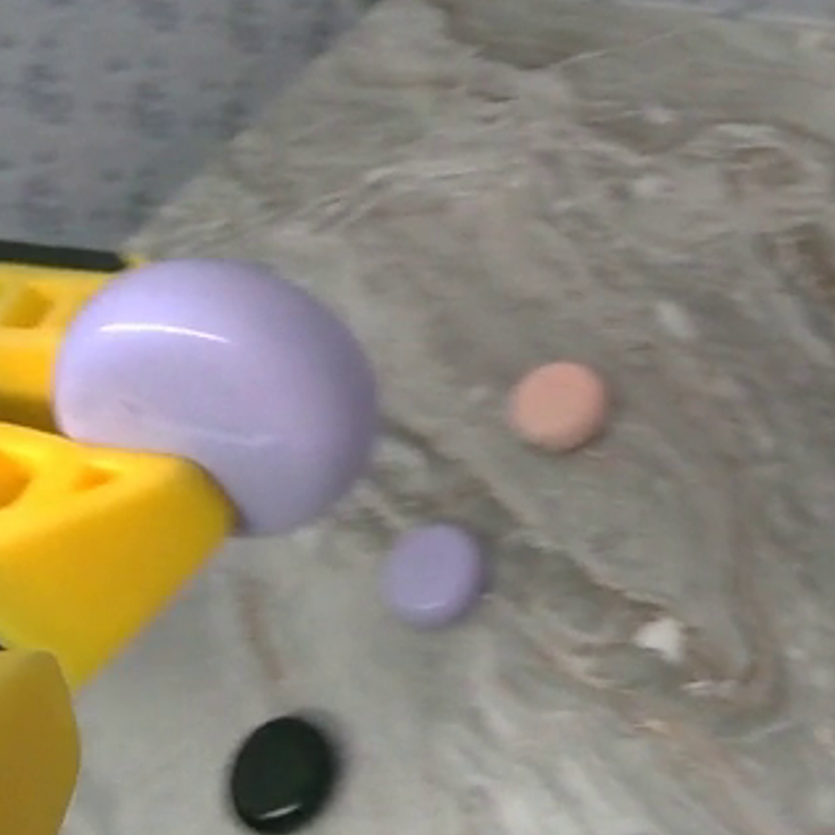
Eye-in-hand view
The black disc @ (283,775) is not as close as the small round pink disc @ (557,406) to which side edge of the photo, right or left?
right

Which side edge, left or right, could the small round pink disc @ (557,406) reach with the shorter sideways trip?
right

